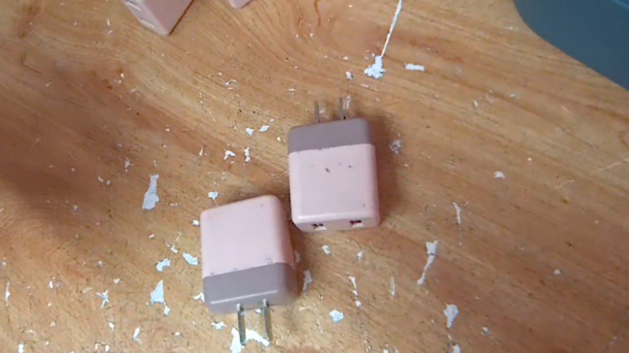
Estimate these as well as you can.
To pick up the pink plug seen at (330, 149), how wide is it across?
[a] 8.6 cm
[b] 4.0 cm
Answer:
b
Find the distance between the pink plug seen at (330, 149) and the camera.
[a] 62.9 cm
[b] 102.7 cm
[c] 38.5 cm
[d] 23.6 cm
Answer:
d
